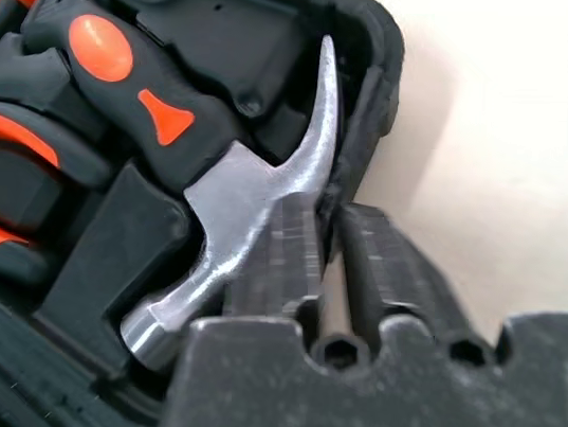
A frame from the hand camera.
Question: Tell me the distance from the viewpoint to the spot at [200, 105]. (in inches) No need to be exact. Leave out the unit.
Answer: 5

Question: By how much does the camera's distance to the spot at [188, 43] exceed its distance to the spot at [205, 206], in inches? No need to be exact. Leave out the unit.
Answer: 1

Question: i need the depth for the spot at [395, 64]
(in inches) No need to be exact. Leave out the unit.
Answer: 4

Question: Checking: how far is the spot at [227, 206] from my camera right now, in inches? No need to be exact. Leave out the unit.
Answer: 4

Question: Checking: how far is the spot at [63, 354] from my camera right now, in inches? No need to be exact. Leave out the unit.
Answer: 4

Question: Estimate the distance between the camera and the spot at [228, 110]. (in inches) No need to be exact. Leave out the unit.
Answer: 5

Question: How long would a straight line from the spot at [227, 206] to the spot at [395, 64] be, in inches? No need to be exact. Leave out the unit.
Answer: 2

